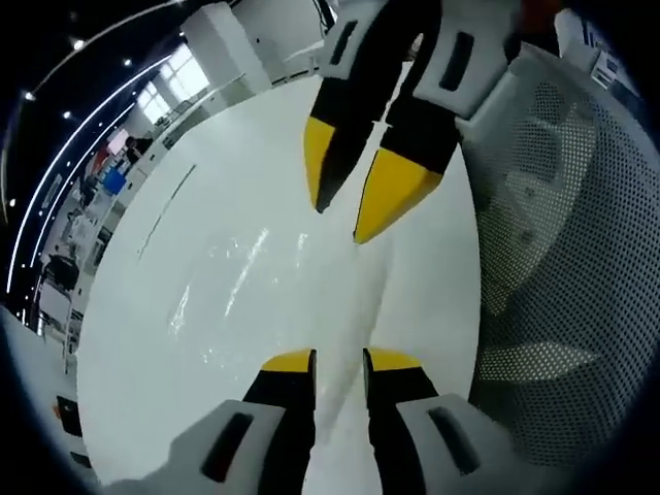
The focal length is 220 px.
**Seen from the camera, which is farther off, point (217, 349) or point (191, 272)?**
Point (191, 272)

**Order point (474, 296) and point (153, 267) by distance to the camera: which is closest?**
Point (474, 296)

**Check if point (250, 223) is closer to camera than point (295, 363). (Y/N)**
N

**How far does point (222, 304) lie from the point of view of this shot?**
About 8.3 inches

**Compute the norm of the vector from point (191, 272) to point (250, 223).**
About 4.5 inches

